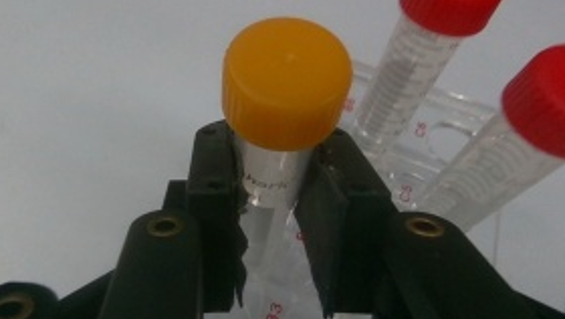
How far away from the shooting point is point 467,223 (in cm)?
12.8

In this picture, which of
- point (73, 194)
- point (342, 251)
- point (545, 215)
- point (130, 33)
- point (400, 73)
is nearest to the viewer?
point (342, 251)

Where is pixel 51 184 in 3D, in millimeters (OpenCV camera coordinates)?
(-107, 12, 192)

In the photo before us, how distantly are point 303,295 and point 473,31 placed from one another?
0.351 ft

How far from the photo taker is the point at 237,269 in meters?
0.082

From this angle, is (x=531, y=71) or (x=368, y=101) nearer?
(x=531, y=71)

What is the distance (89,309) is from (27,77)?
20.1 centimetres

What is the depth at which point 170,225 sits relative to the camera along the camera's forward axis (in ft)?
0.231

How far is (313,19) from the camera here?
0.272 m

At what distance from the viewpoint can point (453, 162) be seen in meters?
0.121

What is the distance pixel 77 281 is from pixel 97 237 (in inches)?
0.78

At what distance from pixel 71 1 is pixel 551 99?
26.0 centimetres

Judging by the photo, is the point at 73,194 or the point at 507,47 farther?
the point at 507,47

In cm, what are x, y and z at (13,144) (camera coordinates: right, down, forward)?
(-13.2, -0.7, 19.9)

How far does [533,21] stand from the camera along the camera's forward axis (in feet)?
0.973

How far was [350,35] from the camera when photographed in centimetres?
26.8

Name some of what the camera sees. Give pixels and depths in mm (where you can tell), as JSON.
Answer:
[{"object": "orange-capped tube", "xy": [287, 83], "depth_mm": 56}, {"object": "clear plastic rack", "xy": [444, 110]}]

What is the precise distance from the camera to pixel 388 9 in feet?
0.937
